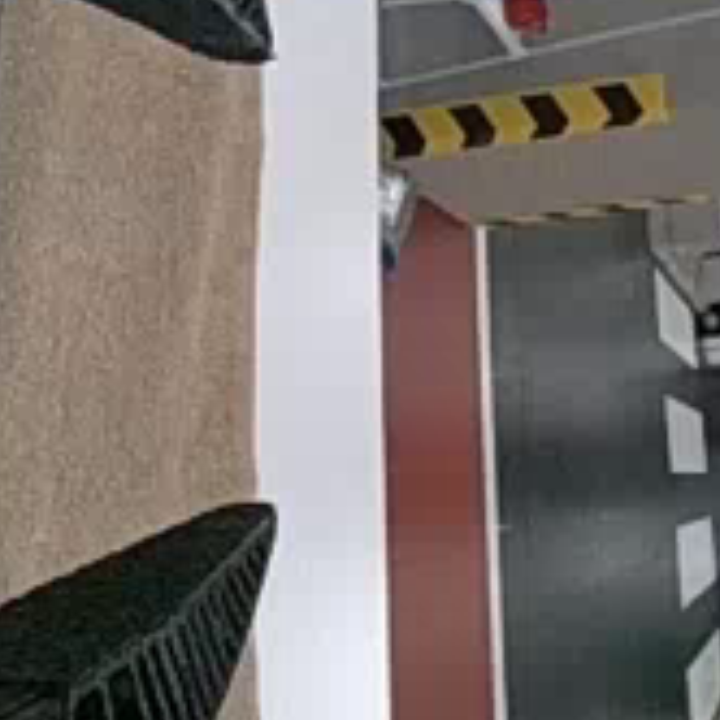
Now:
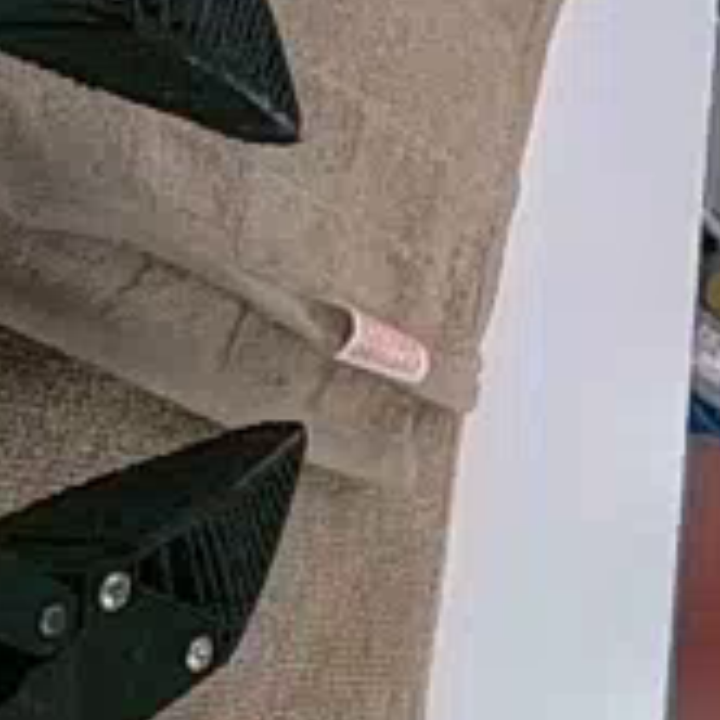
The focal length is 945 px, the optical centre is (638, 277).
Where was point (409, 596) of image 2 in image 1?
[241, 242]
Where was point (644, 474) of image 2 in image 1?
[354, 206]
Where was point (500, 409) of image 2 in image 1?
[267, 153]
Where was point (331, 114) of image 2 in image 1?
out of view
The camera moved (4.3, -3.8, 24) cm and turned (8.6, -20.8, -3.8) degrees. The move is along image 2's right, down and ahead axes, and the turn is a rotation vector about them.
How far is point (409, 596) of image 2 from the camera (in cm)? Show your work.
Match in image 1: (241, 242)
Lens distortion: small
Corrected for the turn = (241, 242) rotated by (-8.6, 20.8, 3.8) degrees = (603, 370)
Shift in y = 370 - 596 = -226 px
Pixels from centre = 370 - 277 = 93 px
Depth = (focal length * move down - pixels from centre * move ahead) / shift = (945 * (-3.8) - 93 * 24) / (-226) = (-3591 - 2232) / (-226) = -5823 / (-226) = 25.8 cm
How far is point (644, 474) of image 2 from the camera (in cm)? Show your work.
Match in image 1: (354, 206)
Lens distortion: small
Corrected for the turn = (354, 206) rotated by (-8.6, 20.8, 3.8) degrees = (706, 343)
Shift in y = 343 - 474 = -131 px
Pixels from centre = 343 - 277 = 66 px
Depth = (focal length * move down - pixels from centre * move ahead) / shift = (945 * (-3.8) - 66 * 24) / (-131) = (-3591 - 1584) / (-131) = -5175 / (-131) = 39.5 cm
